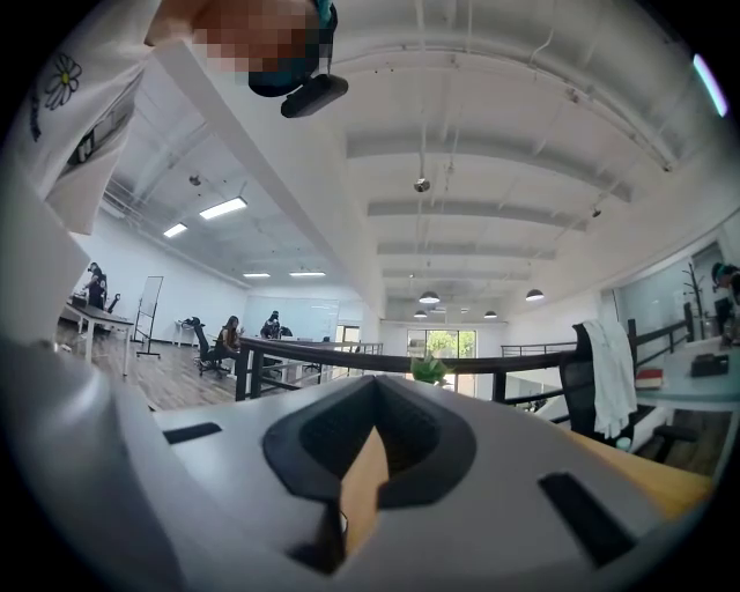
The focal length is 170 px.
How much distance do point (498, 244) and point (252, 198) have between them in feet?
19.767

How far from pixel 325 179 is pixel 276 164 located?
829mm

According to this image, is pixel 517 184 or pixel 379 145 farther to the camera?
pixel 517 184

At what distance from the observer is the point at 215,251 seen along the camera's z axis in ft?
15.300

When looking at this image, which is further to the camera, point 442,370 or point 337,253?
point 337,253

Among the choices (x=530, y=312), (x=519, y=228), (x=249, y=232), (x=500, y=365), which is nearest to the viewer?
(x=500, y=365)

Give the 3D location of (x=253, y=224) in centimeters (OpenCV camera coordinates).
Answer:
(-315.9, -178.8, 387.5)

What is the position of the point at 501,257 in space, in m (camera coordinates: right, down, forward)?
(3.479, -0.986, 4.142)

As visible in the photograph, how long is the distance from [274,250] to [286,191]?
486.2 centimetres

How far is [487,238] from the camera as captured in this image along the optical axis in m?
3.869

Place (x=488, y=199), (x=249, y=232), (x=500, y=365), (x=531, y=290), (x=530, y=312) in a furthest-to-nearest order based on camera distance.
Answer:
(x=530, y=312)
(x=249, y=232)
(x=531, y=290)
(x=488, y=199)
(x=500, y=365)

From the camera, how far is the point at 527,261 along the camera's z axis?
14.097 feet

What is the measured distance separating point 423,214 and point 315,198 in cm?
234.8

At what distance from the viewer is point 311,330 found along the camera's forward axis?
5417 millimetres

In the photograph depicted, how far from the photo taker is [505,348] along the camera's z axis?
5848 mm

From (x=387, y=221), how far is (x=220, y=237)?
5.169 metres

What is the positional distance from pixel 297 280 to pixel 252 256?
77.35 inches

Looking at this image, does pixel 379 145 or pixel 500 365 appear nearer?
pixel 500 365

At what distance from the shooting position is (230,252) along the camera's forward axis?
522.8 centimetres

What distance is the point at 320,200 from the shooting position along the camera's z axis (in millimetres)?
1672

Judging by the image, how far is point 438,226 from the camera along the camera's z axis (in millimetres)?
3698

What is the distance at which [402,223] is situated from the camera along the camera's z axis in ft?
12.340

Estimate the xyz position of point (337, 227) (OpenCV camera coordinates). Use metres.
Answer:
(-0.487, -0.858, 2.164)
